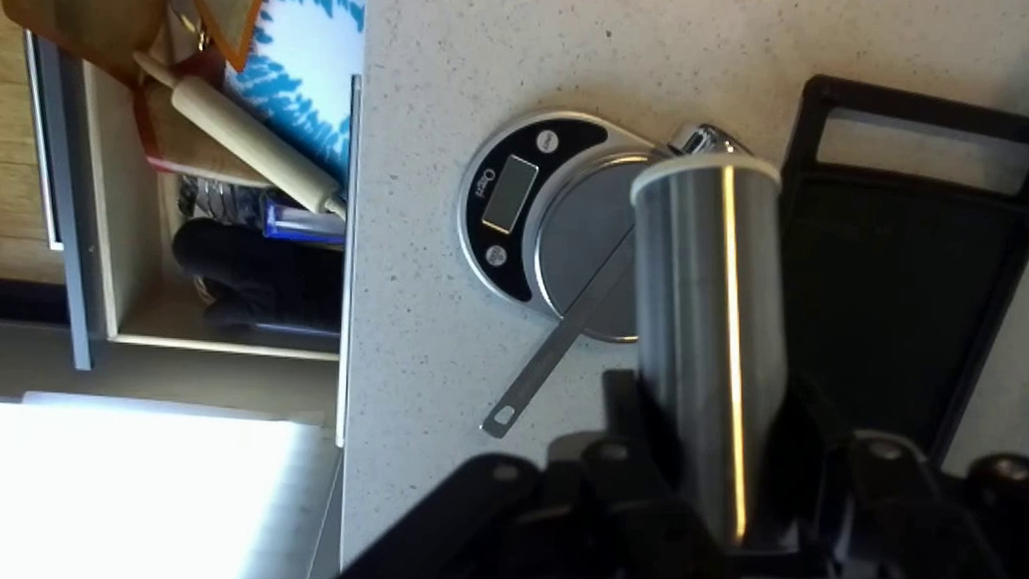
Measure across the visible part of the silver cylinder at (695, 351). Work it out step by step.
Real span ≈ 3.2 cm
Endpoints: (638, 353), (784, 348)
Span in pixels = √((784 - 638)² + (353 - 348)²) = 146 px
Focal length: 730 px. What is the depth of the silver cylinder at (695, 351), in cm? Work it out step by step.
Depth = focal length × real span / span in pixels = 730 × 3.2 / 146 = 16.0 cm
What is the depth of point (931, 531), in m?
0.10
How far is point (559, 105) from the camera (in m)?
0.53
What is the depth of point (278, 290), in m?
1.15
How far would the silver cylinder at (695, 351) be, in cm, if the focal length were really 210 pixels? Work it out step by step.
Depth = focal length × real span / span in pixels = 210 × 3.2 / 146 = 4.6 cm
